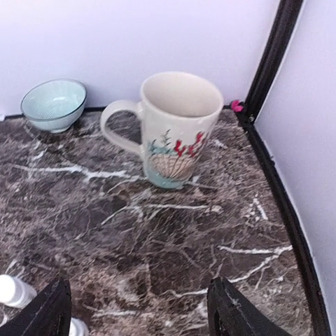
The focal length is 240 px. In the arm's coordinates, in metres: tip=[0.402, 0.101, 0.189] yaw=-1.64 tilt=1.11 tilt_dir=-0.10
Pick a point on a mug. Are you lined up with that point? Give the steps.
Mug: pixel (176, 129)
Going straight down, the gripper lands at: (131, 313)
Gap right in the image ≈ 0.042 m
Gap up in the image ≈ 0.161 m
Image right, in the arm's axes = (cos(yaw), sin(yaw)) = (cos(-1.64), sin(-1.64)) = (-0.069, -0.998)
Image up, in the arm's axes = (-sin(yaw), cos(yaw)) = (0.998, -0.069)
Move = gap right × image right + gap up × image up = 0.042 × (-0.069, -0.998) + 0.161 × (0.998, -0.069) = (0.158, -0.053) m
Goal = tip + move = (0.402, 0.101) + (0.158, -0.053) = (0.560, 0.048) m
Length of the move = √(0.158² + (-0.053)²) = 0.167 m
Lined up (within 0.02 m)? 0.167 ≥ 0.02, so no
